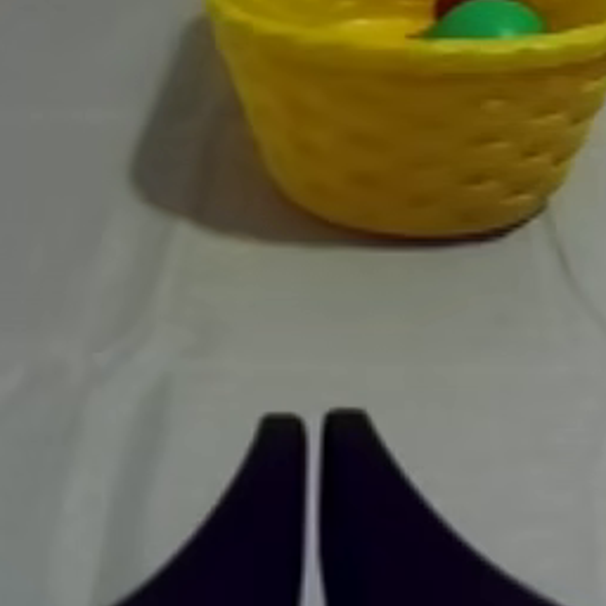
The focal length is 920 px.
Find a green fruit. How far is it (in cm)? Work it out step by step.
Position in the image: (476, 10)
Opposite edges: (443, 17), (538, 17)
Size in pixels = 538 - 443 = 95 px
Physical size ≈ 5.1 cm
Distance = focal length * physical size / size in pixels = 920 * 5.1 / 95 = 49.4 cm
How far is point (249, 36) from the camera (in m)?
0.366
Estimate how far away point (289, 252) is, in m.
0.432
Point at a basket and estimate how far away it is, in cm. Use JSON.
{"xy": [415, 131], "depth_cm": 38.0}
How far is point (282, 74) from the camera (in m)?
0.372
